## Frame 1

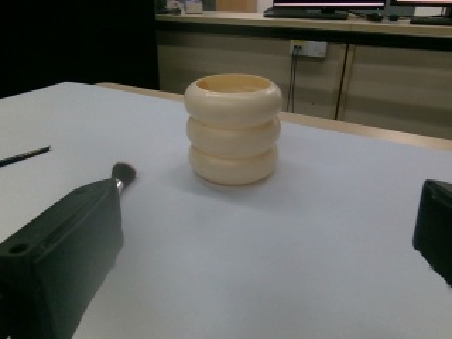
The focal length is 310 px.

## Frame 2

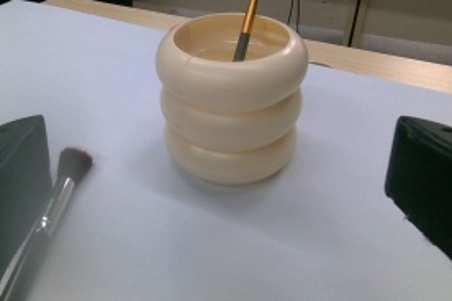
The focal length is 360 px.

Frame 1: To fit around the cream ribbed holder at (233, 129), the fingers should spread 3.8 inches.
